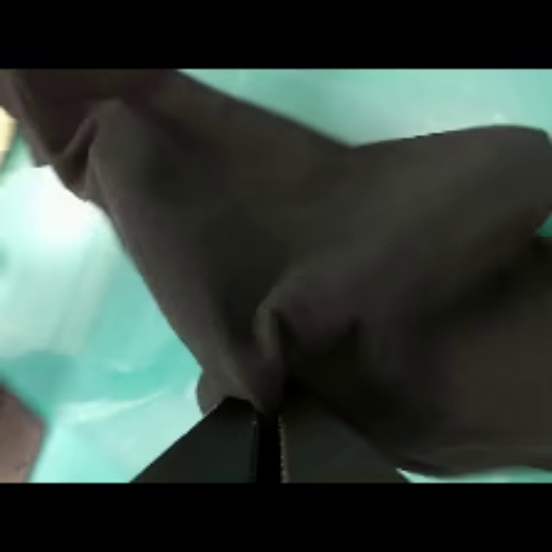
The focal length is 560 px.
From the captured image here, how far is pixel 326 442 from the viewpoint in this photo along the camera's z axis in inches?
4.72

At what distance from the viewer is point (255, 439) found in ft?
0.408

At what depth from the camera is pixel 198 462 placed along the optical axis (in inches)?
4.32

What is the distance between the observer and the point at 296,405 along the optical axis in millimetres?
142
